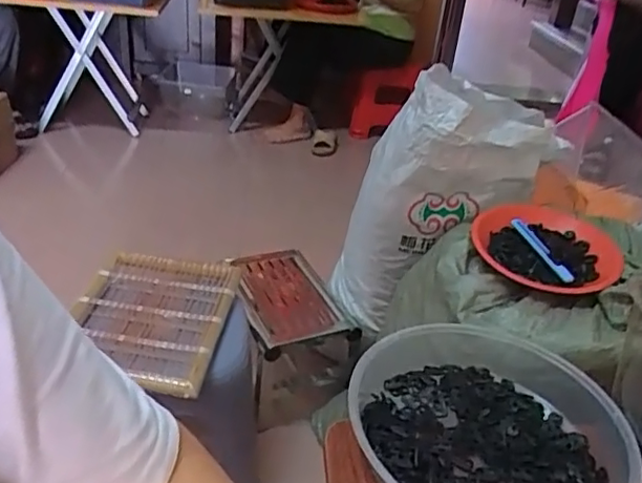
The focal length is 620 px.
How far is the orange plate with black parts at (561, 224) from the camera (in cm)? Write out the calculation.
Edges: (470, 227), (623, 272)
True size ≈ 21.6 cm
Apparent size = √((623 − 470)² + (272 − 227)²) = 159 px
Distance = focal length × true size ÷ apparent size = 620 × 21.6 ÷ 159 = 84.2 cm
